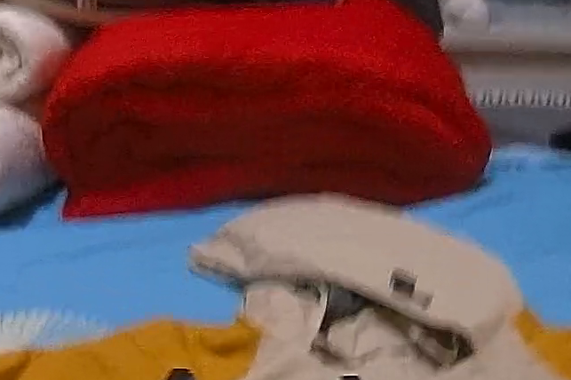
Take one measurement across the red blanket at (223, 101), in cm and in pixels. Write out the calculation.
Real size ≈ 53.4 cm
Edge pixels: (45, 109), (464, 92)
Size in pixels = √((464 − 45)² + (109 − 92)²) = 419 px
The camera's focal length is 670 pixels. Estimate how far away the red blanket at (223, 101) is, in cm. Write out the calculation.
Distance = focal length × real size / size in pixels = 670 × 53.4 / 419 = 85.4 cm
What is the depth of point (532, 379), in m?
0.476
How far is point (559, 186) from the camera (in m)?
0.852
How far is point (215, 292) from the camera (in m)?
0.693
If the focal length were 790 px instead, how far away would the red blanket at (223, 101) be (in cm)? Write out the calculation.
Distance = focal length × real size / size in pixels = 790 × 53.4 / 419 = 100.7 cm
